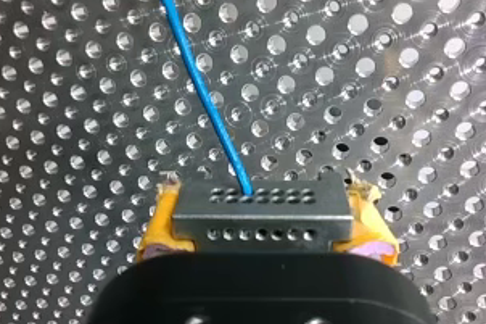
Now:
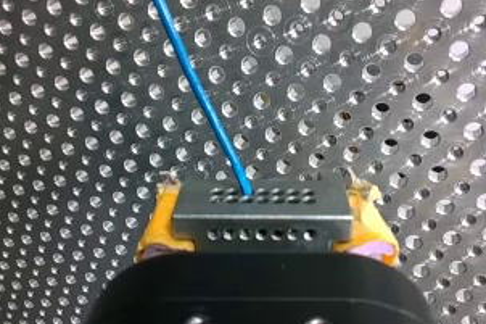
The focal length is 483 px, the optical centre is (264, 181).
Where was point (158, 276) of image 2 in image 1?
on the gripper
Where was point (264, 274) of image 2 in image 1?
on the gripper
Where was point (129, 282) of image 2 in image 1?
on the gripper
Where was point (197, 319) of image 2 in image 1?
on the gripper
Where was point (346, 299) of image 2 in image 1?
on the gripper
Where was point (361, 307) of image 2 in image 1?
on the gripper
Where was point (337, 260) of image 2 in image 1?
on the gripper
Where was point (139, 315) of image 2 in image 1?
on the gripper
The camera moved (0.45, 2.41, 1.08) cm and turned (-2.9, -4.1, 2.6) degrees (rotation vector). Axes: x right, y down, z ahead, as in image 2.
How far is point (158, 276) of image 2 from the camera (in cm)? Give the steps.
Same point in image 1: it moves with the camera, so can't triangulate
Estimated depth ≈ 8.6 cm
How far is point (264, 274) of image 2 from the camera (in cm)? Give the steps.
Same point in image 1: it moves with the camera, so can't triangulate
Estimated depth ≈ 8.6 cm
